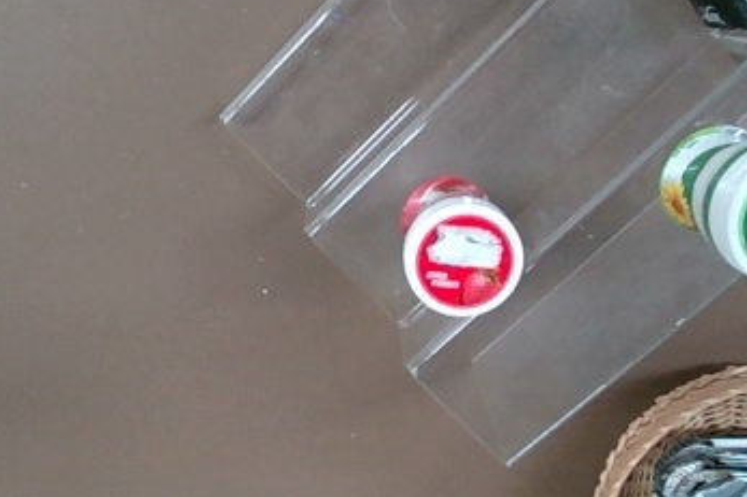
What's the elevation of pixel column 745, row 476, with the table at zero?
0.09 m
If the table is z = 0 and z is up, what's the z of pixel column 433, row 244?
0.17 m
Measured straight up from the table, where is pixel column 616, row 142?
0.00 m
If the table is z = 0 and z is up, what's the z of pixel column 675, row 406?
0.04 m
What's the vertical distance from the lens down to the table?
0.54 m
